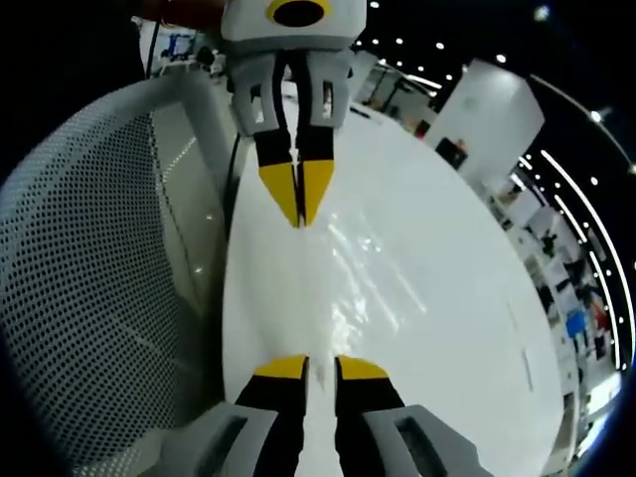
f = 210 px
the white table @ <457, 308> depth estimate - 26.8 cm.
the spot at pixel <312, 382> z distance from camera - 14.8 cm.
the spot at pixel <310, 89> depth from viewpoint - 10.5 cm.
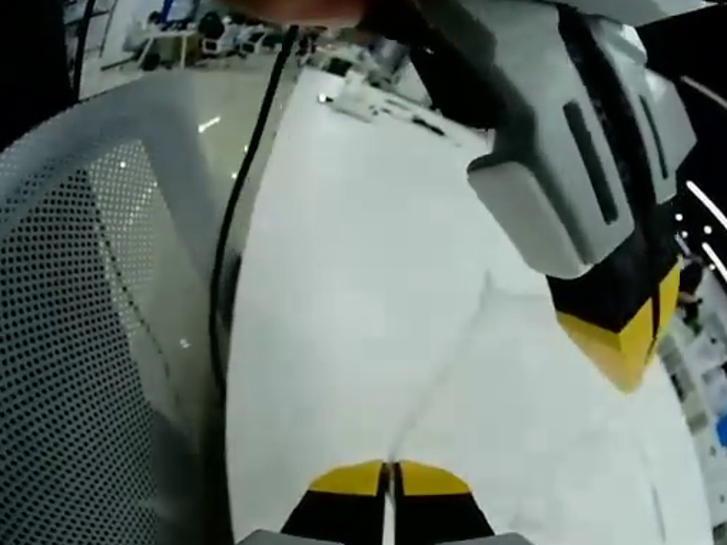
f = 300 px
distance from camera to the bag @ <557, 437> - 23.6 cm.
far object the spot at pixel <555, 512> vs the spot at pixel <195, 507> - The spot at pixel <555, 512>.
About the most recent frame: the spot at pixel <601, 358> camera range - 7.3 cm.
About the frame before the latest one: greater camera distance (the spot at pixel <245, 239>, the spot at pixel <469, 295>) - The spot at pixel <469, 295>.
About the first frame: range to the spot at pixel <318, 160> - 12.8 cm.
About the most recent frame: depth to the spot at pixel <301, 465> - 15.1 cm.
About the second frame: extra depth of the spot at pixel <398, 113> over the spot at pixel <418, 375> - 75.4 cm.
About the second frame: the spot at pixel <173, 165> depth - 17.4 cm.
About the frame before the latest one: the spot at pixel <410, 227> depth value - 35.5 cm.
